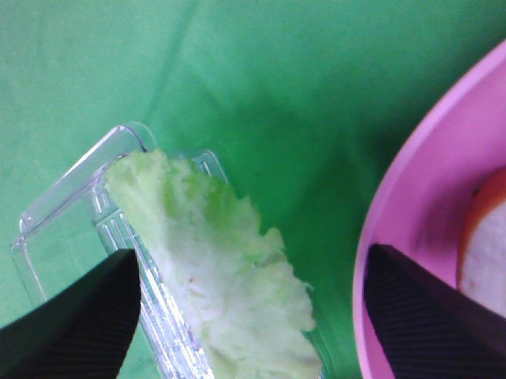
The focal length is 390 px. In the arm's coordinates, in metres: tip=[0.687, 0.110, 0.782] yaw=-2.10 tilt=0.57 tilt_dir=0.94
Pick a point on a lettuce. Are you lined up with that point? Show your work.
Lettuce: at (227, 274)
Going straight down, the gripper lands at: (254, 271)
Gap right in the picture ≈ -0.010 m
Gap up in the picture ≈ -0.003 m
Picture right, in the arm's axes = (cos(yaw), sin(yaw)) = (cos(-2.10), sin(-2.10)) = (-0.505, -0.863)
Picture up, in the arm's axes = (-sin(yaw), cos(yaw)) = (0.863, -0.505)
Move = gap right × picture right + gap up × picture up = -0.010 × (-0.505, -0.863) + (-0.003) × (0.863, -0.505) = (0.002, 0.010) m
Goal = tip + move = (0.687, 0.110) + (0.002, 0.010) = (0.689, 0.120) m
Distance to move = √(0.002² + 0.010²) = 0.010 m
Lined up (within 0.02 m)? 0.010 < 0.02, so yes
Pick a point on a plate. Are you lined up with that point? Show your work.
Plate: at (455, 148)
Going straight down, the gripper lands at: (254, 271)
Gap right in the picture ≈ 0.047 m
Gap up in the picture ≈ 0.041 m
Picture right, in the arm's axes = (cos(yaw), sin(yaw)) = (cos(-2.10), sin(-2.10)) = (-0.505, -0.863)
Picture up, in the arm's axes = (-sin(yaw), cos(yaw)) = (0.863, -0.505)
Move = gap right × picture right + gap up × picture up = 0.047 × (-0.505, -0.863) + 0.041 × (0.863, -0.505) = (0.012, -0.061) m
Goal = tip + move = (0.687, 0.110) + (0.012, -0.061) = (0.699, 0.049) m
Distance to move = √(0.012² + (-0.061)²) = 0.062 m
Lined up (within 0.02 m)? 0.062 ≥ 0.02, so no
